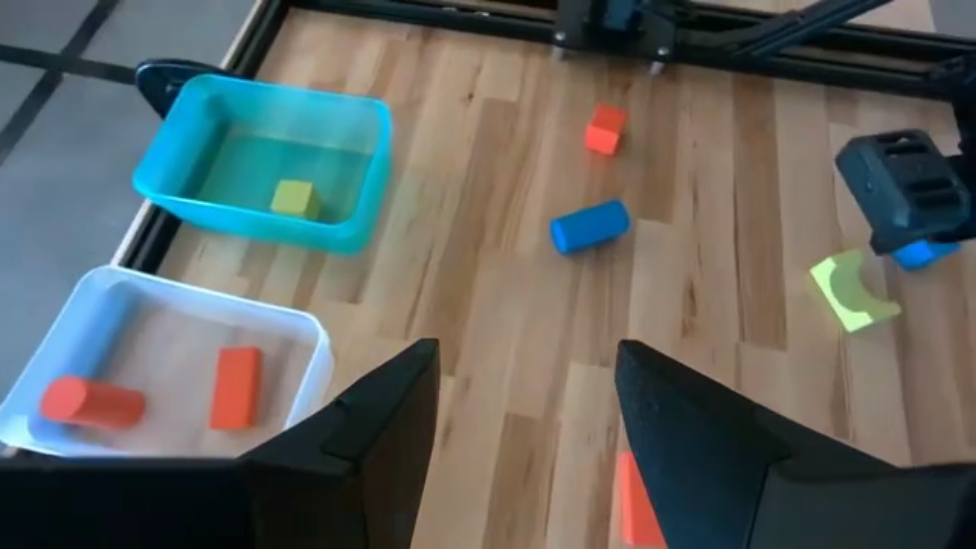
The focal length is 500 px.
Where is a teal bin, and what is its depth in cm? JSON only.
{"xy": [359, 124], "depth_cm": 44.4}
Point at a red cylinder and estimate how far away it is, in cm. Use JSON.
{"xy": [92, 403], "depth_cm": 32.9}
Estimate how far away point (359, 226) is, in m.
0.398
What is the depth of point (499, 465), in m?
0.364
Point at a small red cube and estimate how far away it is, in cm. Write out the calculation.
Position in the image: (607, 128)
Endpoints: (598, 151), (611, 106)
Size in the image = √((611 - 598)² + (151 - 106)²) = 47 px
Real size ≈ 4.3 cm
Distance from the camera = focal length × real size / size in the image = 500 × 4.3 / 47 = 45.7 cm
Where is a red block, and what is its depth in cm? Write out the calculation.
Position in the image: (234, 386)
Endpoints: (231, 428), (242, 346)
Size in the image = √((242 - 231)² + (428 - 346)²) = 83 px
Real size ≈ 6.0 cm
Distance from the camera = focal length × real size / size in the image = 500 × 6.0 / 83 = 36.1 cm
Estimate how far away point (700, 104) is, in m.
0.501
